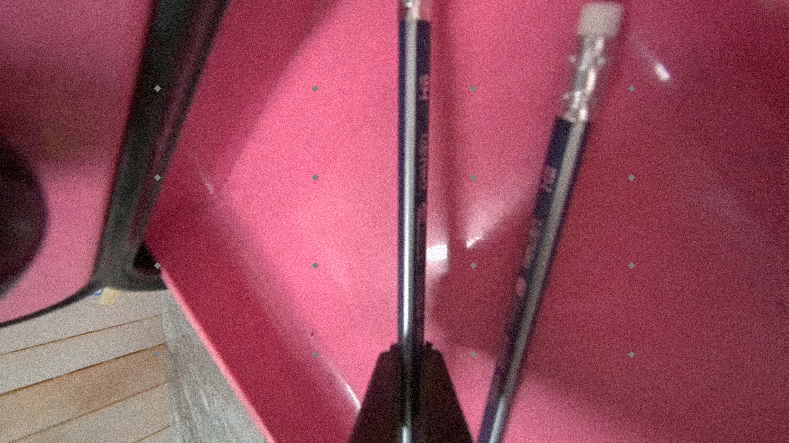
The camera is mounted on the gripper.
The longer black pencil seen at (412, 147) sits 62 millimetres from the gripper's fingertips.
